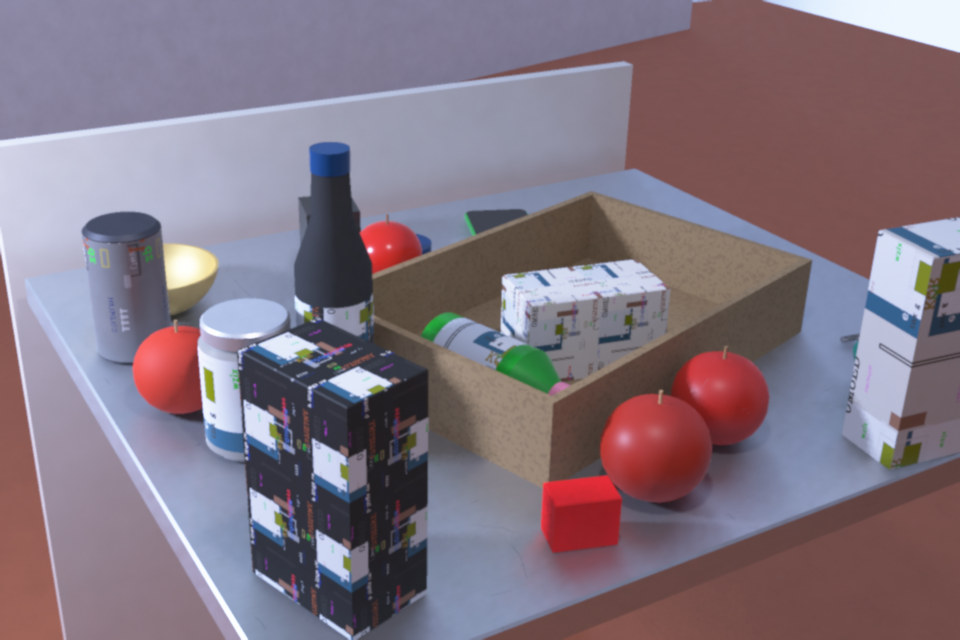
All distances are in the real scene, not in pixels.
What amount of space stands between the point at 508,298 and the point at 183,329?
0.909ft

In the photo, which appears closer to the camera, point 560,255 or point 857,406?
point 857,406

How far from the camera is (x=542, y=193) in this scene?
1483mm

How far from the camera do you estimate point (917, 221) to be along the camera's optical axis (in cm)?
365.2

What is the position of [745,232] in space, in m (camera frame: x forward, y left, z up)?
(1.381, -0.306, 0.101)

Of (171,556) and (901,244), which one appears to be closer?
(901,244)

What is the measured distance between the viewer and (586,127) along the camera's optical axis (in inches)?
61.31

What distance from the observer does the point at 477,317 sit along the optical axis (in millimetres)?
1153

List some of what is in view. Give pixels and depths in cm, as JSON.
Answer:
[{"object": "box", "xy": [585, 313], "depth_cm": 101.8}, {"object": "can", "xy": [125, 282], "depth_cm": 101.8}]

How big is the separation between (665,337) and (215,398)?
0.356m

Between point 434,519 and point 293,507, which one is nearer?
point 293,507

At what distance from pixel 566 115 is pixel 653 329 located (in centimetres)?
55.5

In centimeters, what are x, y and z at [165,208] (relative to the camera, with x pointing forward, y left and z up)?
(130.4, 34.2, 12.1)

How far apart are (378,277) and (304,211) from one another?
22.8 centimetres

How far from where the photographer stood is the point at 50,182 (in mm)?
1229

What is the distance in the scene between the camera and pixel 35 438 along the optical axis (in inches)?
52.37

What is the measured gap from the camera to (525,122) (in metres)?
1.505

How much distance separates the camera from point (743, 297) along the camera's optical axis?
103.6 cm
